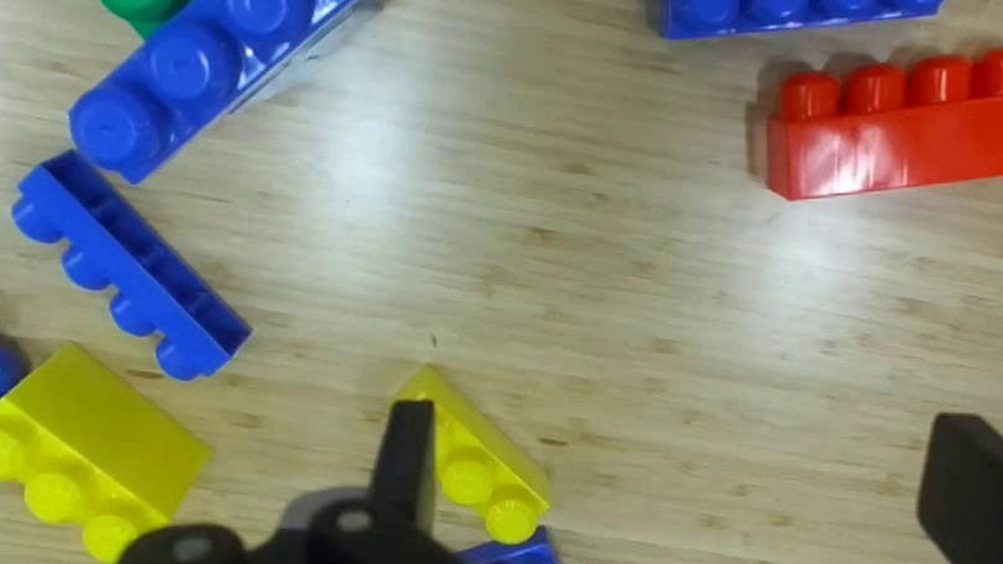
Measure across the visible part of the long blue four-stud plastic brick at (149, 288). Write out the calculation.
True span ≈ 12.3 cm
Edge pixels: (30, 173), (225, 362)
Apparent span = √((225 − 30)² + (362 − 173)²) = 272 px
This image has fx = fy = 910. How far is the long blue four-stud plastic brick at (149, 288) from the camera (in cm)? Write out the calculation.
Depth = focal length × true span / apparent span = 910 × 12.3 / 272 = 41.2 cm
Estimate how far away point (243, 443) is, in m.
0.501
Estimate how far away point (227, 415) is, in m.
0.495
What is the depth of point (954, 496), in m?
0.151
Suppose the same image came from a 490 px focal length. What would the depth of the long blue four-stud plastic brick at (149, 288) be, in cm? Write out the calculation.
Depth = focal length × true span / apparent span = 490 × 12.3 / 272 = 22.2 cm
